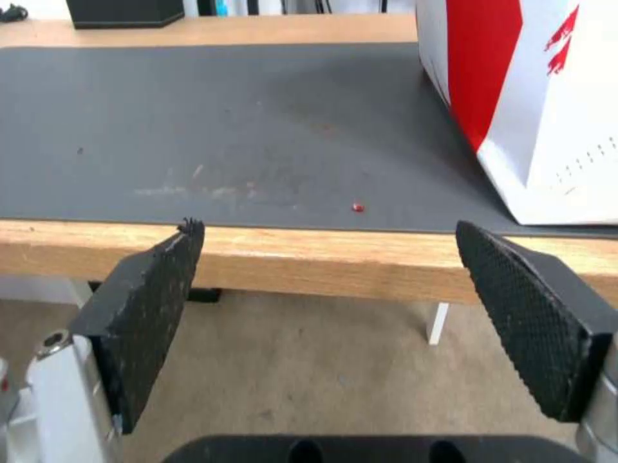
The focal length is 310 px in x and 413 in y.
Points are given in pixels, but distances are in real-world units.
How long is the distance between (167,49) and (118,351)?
57.4 centimetres

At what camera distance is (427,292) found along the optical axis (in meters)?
0.225

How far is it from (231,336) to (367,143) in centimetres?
97.9

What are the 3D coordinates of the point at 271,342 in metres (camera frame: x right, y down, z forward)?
(-0.135, 0.297, 1.123)

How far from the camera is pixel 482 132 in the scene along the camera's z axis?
0.231 m

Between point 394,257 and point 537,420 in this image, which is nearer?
point 394,257

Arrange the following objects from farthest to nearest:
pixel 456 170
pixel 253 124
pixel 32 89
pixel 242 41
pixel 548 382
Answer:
pixel 242 41, pixel 32 89, pixel 253 124, pixel 456 170, pixel 548 382

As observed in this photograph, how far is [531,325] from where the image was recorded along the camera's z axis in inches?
3.50

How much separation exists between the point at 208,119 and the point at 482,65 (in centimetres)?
25.9

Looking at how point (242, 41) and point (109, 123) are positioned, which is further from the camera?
point (242, 41)

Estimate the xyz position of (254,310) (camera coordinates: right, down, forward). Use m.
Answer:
(-0.214, 0.231, 1.219)

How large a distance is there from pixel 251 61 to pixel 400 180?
0.317 meters

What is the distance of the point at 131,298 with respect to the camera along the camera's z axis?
83mm

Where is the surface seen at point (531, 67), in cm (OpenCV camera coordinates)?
(13.1, -7.3, 18.4)

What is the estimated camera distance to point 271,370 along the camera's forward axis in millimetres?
1058

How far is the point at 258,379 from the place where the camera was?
3.400ft

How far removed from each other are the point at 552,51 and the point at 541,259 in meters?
0.132

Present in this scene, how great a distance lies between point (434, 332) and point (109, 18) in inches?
44.28

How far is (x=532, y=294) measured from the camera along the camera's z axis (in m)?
0.089

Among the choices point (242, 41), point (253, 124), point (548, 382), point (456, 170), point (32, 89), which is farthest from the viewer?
point (242, 41)

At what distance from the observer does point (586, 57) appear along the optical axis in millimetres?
172

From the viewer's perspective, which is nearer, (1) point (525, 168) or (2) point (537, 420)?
(1) point (525, 168)

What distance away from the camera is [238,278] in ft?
0.755
